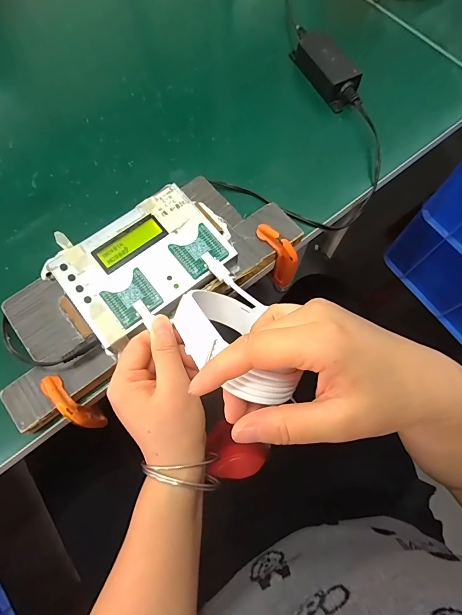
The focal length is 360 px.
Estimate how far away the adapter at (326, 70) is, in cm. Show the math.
Opposite edges: (297, 28), (358, 101)
True size ≈ 11.6 cm
Size in pixels = √((358 − 297)² + (101 − 28)²) = 95 px
Distance from the camera = focal length × true size ÷ size in pixels = 360 × 11.6 ÷ 95 = 44.0 cm
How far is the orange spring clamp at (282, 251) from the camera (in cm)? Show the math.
Opposite edges: (263, 224), (287, 288)
True size ≈ 7.2 cm
Size in pixels = √((287 − 263)² + (288 − 224)²) = 68 px
Distance from the camera = focal length × true size ÷ size in pixels = 360 × 7.2 ÷ 68 = 38.1 cm
